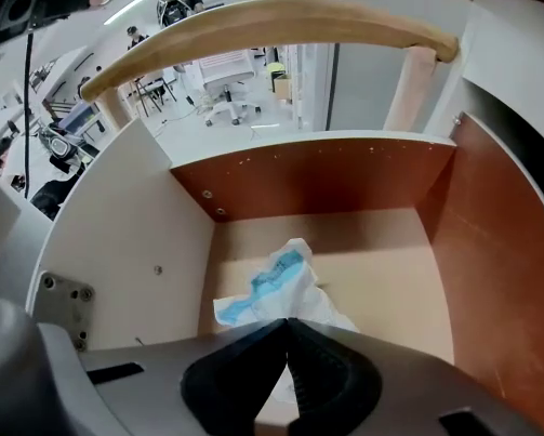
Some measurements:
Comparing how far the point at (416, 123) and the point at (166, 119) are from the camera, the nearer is the point at (416, 123).
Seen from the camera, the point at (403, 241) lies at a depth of 6.0in.
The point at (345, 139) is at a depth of 4.6in.
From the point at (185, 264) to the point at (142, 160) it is 4.2in.
